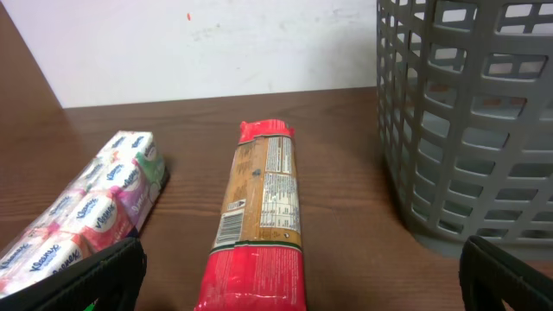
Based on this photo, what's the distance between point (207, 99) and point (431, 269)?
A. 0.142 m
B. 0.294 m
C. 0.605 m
C. 0.605 m
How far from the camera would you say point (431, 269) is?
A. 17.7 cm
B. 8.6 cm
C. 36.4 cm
B. 8.6 cm
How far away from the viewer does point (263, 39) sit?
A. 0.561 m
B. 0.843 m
A. 0.561 m
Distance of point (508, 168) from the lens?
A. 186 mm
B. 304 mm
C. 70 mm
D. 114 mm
A. 186 mm
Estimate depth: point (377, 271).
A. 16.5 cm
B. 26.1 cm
B. 26.1 cm
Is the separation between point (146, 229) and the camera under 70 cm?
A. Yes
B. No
A. Yes
